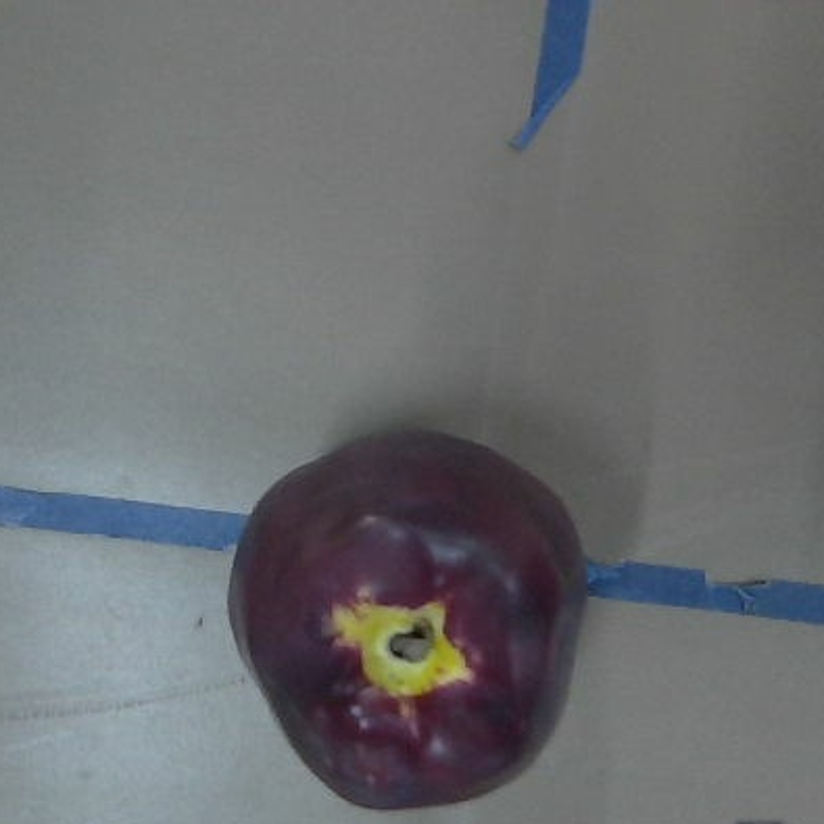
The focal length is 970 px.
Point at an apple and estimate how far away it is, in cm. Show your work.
Position in the image: (409, 616)
Edge pixels: (338, 451), (504, 783)
Span in pixels = √((504 - 338)² + (783 - 451)²) = 371 px
Physical span ≈ 7.1 cm
Distance from the camera = focal length × physical span / span in pixels = 970 × 7.1 / 371 = 18.6 cm
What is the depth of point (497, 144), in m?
0.23
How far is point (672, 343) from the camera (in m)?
0.23
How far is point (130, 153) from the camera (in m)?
0.23
